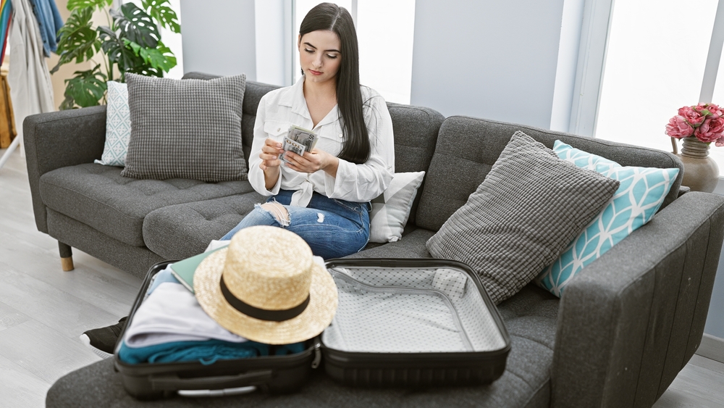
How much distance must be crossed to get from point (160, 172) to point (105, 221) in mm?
353

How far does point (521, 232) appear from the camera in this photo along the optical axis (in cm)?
168

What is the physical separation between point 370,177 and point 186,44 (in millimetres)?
2278

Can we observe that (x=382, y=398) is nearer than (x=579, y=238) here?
Yes

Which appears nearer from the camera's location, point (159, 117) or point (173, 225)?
point (173, 225)

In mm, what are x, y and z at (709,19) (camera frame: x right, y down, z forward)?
(1244, -662, 2178)

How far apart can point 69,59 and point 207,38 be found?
79 cm

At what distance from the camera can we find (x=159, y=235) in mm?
2244

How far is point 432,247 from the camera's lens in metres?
1.92

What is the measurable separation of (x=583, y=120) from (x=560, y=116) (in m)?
0.11

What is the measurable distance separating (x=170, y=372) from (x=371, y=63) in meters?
2.42

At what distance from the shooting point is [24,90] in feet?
13.8

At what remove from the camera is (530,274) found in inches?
66.1

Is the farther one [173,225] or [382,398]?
[173,225]

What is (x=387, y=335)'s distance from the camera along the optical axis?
4.45 feet

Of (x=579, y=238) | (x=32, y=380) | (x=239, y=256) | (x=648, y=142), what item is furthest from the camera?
(x=648, y=142)

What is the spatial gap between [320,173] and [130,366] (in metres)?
1.04

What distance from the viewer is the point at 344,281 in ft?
5.07

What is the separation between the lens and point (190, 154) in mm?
2688

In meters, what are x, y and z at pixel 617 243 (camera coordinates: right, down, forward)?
(0.64, 0.10, 1.51)

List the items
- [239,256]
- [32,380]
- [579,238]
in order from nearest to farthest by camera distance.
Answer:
[239,256] → [579,238] → [32,380]

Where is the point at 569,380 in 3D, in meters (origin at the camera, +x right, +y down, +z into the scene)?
(0.46, 0.39, 1.33)

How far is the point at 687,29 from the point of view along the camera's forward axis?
87.6 inches
